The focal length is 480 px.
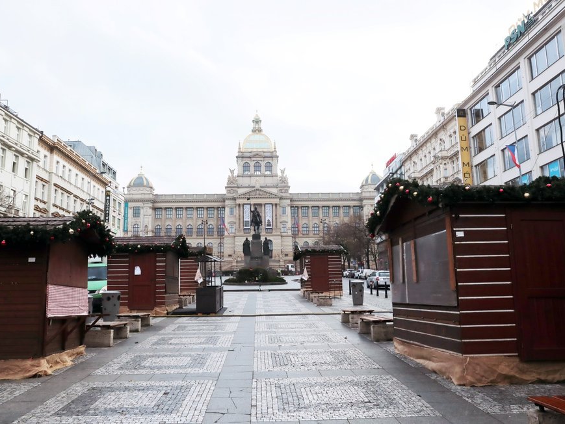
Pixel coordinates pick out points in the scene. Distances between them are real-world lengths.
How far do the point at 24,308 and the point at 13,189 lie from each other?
42.7 meters

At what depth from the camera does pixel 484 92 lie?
46040 mm

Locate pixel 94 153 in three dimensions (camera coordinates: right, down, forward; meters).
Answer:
(-31.49, -9.75, 78.91)

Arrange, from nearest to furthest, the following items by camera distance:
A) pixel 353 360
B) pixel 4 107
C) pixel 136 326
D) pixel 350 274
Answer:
pixel 353 360 → pixel 136 326 → pixel 4 107 → pixel 350 274

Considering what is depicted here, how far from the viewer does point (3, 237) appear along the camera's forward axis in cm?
809

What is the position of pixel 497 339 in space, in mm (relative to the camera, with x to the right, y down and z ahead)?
(3341, 1985, 7474)

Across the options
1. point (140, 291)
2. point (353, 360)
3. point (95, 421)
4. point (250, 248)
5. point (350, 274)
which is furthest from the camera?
point (350, 274)

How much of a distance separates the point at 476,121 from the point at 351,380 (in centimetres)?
4621

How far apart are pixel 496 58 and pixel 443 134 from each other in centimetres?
1946

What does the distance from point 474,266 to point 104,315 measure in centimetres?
782

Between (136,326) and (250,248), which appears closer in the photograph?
(136,326)

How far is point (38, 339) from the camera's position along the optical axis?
8.35 m

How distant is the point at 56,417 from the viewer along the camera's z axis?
582 cm

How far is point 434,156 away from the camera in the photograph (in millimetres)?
64795

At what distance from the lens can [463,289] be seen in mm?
7532

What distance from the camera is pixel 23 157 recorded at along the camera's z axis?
47412 mm

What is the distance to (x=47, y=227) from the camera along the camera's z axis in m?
8.26

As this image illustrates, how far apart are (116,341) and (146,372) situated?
4.33 metres

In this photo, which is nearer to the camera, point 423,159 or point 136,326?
point 136,326

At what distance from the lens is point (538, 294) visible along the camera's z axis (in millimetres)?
7502

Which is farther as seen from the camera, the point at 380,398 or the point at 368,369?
the point at 368,369

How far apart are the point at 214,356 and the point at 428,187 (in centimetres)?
551

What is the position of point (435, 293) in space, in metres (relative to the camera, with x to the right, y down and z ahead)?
(2.61, 1.40, 8.20)
